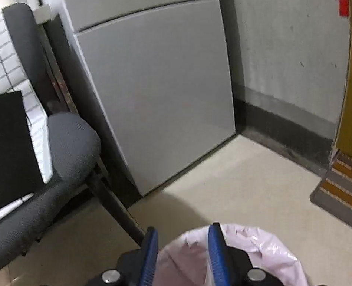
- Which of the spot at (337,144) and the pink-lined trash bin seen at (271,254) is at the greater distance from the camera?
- the spot at (337,144)
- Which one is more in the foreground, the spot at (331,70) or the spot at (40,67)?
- the spot at (40,67)
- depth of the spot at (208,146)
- 932mm
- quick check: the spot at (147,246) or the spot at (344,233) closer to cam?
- the spot at (147,246)
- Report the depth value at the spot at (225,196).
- 764mm
